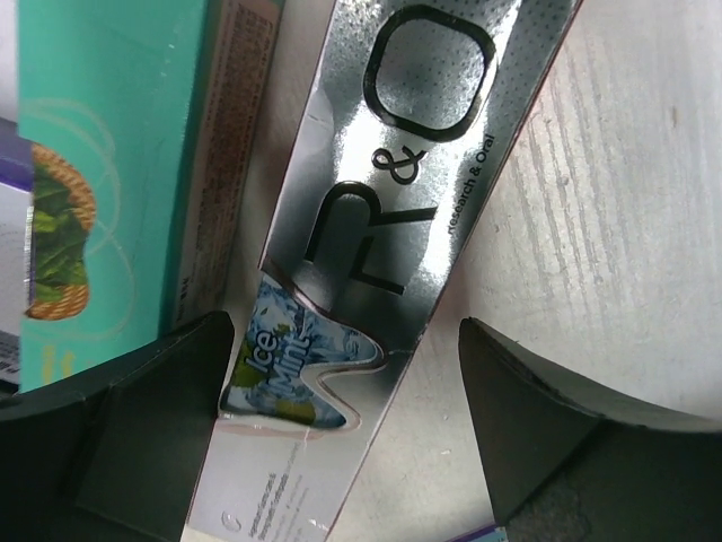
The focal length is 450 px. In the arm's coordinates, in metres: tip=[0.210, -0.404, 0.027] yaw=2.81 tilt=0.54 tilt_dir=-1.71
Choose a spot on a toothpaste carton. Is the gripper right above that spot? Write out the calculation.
Toothpaste carton: at (424, 89)
Going straight down, the gripper lands at: (343, 327)
Offset right in the picture ~ 0.023 m
Offset up in the picture ~ 0.072 m
Picture right, in the arm's axes = (cos(yaw), sin(yaw)) = (cos(2.81), sin(2.81)) = (-0.946, 0.326)
Picture up, in the arm's axes = (-sin(yaw), cos(yaw)) = (-0.326, -0.946)
Move = offset right * picture right + offset up * picture up = 0.023 * (-0.946, 0.326) + 0.072 * (-0.326, -0.946) = (-0.045, -0.061) m
New position = tip + move = (0.210, -0.404) + (-0.045, -0.061) = (0.165, -0.465) m
Distance to move = sqrt((-0.045)**2 + (-0.061)**2) = 0.076 m
Lined up (within 0.02 m)? 0.076 >= 0.02, so no
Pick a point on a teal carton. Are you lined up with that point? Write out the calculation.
Teal carton: at (141, 89)
Going straight down, the gripper lands at: (343, 327)
Offset right in the picture ~ -0.036 m
Offset up in the picture ~ 0.072 m
Picture right, in the arm's axes = (cos(yaw), sin(yaw)) = (cos(2.81), sin(2.81)) = (-0.946, 0.326)
Picture up, in the arm's axes = (-sin(yaw), cos(yaw)) = (-0.326, -0.946)
Move = offset right * picture right + offset up * picture up = -0.036 * (-0.946, 0.326) + 0.072 * (-0.326, -0.946) = (0.011, -0.080) m
New position = tip + move = (0.210, -0.404) + (0.011, -0.080) = (0.221, -0.484) m
Distance to move = sqrt(0.011**2 + (-0.080)**2) = 0.081 m
Lined up (within 0.02 m)? 0.081 >= 0.02, so no
